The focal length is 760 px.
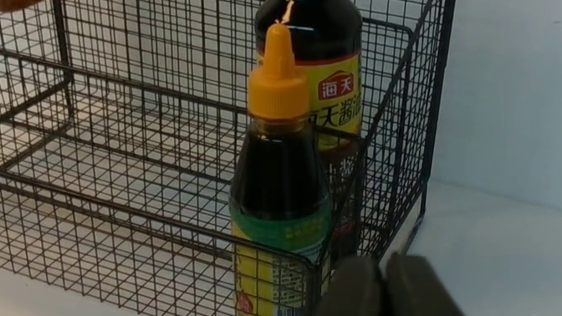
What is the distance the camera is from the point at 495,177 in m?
0.65

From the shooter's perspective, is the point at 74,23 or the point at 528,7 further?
the point at 74,23

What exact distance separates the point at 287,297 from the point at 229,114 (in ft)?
1.11

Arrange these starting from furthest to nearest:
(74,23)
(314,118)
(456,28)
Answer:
(74,23) → (456,28) → (314,118)

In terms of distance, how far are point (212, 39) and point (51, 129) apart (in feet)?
0.56

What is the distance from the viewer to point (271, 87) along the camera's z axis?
382 millimetres

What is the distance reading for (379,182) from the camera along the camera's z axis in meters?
0.52

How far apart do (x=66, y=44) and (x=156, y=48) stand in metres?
0.09

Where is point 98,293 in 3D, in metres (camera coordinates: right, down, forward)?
(-0.124, 0.092, 0.542)

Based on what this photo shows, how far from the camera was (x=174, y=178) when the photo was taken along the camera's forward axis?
2.184 feet

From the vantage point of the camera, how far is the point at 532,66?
0.59 metres

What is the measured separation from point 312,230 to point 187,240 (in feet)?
0.62

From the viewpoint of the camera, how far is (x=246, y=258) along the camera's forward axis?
0.42 metres

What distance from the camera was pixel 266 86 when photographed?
382mm

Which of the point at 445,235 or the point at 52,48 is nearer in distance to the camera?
the point at 445,235

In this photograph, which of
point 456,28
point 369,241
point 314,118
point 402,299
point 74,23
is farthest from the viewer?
point 74,23

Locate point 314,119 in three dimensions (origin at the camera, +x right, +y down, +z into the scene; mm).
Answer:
(19, -22, 433)

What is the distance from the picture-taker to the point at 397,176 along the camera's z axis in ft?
1.77

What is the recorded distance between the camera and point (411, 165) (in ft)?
1.88

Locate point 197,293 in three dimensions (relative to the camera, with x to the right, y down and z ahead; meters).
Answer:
(-0.057, 0.093, 0.540)

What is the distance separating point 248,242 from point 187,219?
0.22 meters

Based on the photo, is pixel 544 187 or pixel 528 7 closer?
pixel 528 7

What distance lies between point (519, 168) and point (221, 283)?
0.27 m
